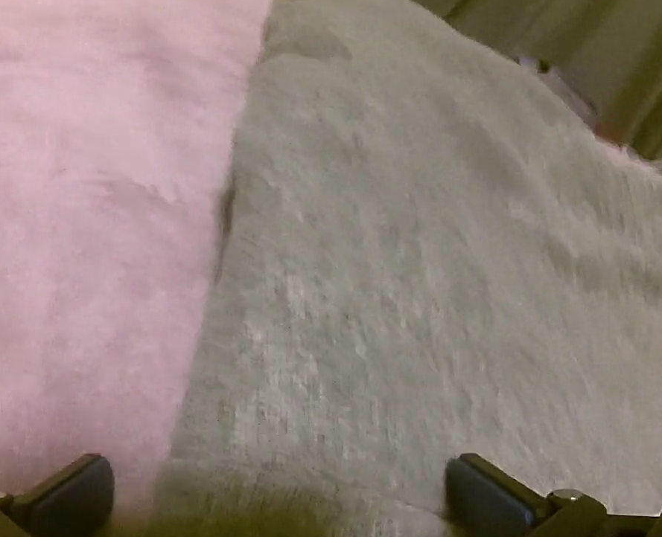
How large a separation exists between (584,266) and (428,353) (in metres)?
0.110

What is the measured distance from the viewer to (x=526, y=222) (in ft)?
0.751

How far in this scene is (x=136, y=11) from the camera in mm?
335

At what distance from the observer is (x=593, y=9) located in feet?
4.013

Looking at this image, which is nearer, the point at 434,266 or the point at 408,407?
the point at 408,407

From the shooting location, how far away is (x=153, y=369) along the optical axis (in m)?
0.175

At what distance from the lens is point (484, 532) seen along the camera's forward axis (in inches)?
4.70

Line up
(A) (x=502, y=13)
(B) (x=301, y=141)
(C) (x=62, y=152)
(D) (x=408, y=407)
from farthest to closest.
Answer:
(A) (x=502, y=13)
(C) (x=62, y=152)
(B) (x=301, y=141)
(D) (x=408, y=407)

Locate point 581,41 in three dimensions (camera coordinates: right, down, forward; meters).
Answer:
(0.662, -0.608, 1.293)

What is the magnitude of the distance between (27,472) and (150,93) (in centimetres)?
20.8

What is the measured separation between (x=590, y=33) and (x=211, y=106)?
1.354 m

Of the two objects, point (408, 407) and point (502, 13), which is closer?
point (408, 407)

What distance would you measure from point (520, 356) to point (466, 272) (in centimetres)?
3.5

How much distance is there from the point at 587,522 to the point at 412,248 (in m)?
0.113

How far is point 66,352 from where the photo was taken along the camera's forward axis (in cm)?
16.9

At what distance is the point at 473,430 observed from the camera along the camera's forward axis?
0.512 ft

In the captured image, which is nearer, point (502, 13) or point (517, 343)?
point (517, 343)

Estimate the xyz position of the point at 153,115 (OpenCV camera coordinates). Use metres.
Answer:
(-0.086, -0.079, 0.268)

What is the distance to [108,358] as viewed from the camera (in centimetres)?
17.3

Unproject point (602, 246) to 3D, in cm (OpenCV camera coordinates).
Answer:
(13.0, -1.4, 24.8)

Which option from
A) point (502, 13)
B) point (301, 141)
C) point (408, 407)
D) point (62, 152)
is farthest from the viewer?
point (502, 13)

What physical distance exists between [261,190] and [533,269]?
11.5 cm

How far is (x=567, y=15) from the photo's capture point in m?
1.241
